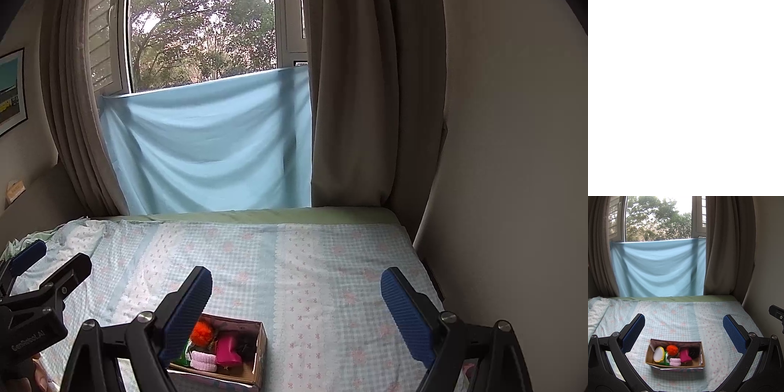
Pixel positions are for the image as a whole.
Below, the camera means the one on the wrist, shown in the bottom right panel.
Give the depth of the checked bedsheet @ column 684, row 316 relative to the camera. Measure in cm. I'd estimate 80.3 cm.
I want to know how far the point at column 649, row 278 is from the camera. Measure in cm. Estimated at 112.5 cm.
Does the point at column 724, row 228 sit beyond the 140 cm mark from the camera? no
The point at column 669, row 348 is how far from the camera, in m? The depth is 0.473 m.
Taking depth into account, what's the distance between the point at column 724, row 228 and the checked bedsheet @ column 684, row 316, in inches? ~35.9 in
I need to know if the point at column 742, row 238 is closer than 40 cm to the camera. no
